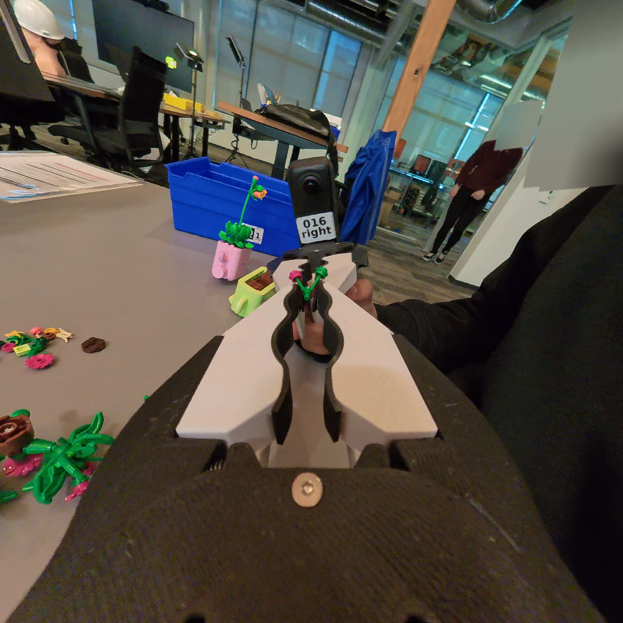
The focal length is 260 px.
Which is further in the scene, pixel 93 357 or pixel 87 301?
pixel 87 301

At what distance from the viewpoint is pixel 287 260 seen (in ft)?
0.77

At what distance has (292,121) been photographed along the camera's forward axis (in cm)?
141.5

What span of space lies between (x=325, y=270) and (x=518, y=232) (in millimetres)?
3333

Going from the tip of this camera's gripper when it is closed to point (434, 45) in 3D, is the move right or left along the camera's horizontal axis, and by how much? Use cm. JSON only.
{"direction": "right", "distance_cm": 100.7}

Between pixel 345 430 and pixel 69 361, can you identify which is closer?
pixel 345 430

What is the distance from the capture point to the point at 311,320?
260 mm

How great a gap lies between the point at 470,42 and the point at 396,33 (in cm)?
115.3

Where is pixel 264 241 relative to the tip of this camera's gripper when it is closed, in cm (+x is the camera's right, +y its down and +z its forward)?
(-8.7, -11.4, 32.7)

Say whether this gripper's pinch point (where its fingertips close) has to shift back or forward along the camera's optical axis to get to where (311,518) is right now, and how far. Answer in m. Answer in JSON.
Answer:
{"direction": "back", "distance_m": 0.106}

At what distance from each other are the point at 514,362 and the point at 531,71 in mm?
4267

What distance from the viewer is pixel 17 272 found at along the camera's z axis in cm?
27.3

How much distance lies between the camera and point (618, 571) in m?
0.14

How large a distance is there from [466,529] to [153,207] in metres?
0.64

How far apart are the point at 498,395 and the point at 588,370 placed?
0.207 ft

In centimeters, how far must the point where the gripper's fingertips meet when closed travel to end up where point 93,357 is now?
20.2

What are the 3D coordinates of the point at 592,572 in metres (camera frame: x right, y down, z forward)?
(0.157, 0.146, 0.146)

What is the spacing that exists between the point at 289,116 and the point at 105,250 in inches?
56.57

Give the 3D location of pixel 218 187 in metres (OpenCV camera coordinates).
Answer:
(-0.148, -0.198, 0.418)

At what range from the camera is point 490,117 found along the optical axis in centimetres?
477.3

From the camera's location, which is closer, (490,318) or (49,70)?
(490,318)

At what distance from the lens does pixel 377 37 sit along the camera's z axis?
4.70m

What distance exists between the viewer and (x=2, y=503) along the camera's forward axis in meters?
0.14

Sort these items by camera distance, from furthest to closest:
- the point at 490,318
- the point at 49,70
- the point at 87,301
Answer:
1. the point at 49,70
2. the point at 490,318
3. the point at 87,301

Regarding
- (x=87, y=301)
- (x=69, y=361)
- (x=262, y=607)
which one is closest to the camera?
(x=262, y=607)

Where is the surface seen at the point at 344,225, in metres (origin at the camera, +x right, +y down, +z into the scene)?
(0.260, -0.670, 2.047)

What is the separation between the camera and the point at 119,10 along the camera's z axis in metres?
4.25
